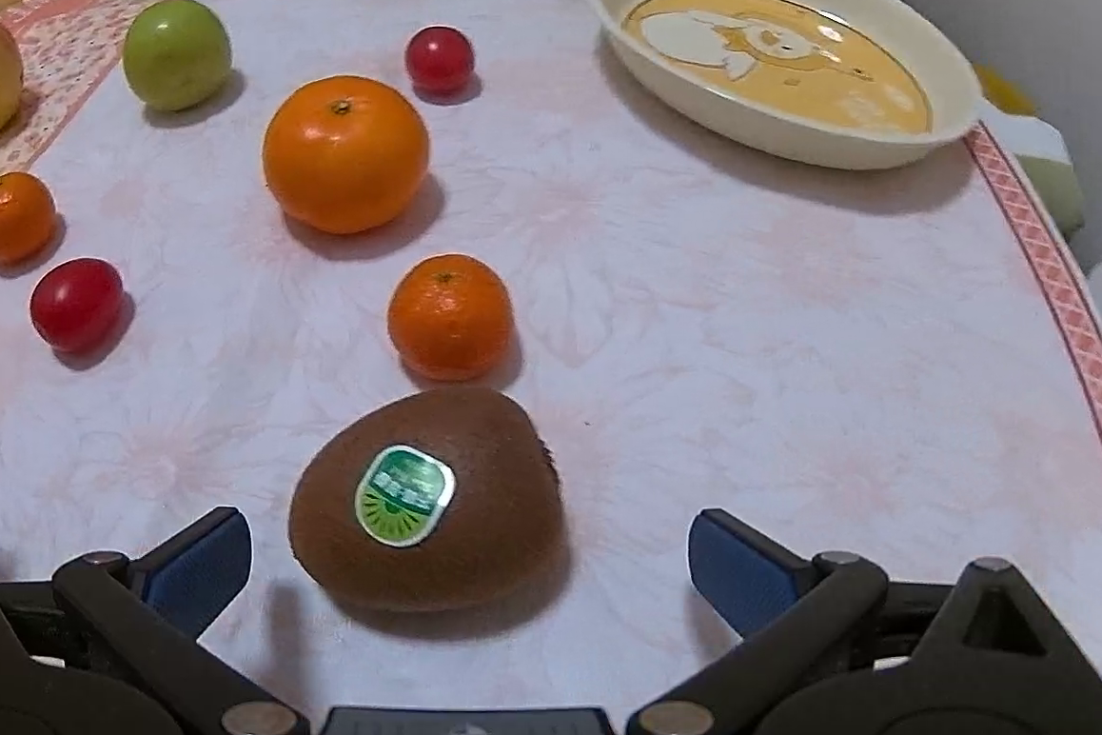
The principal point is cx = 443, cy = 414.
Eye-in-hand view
> Estimate the offset from the camera to the brown kiwi in mm, expressed along x forward, y left, z up.
[144, 8, -31]
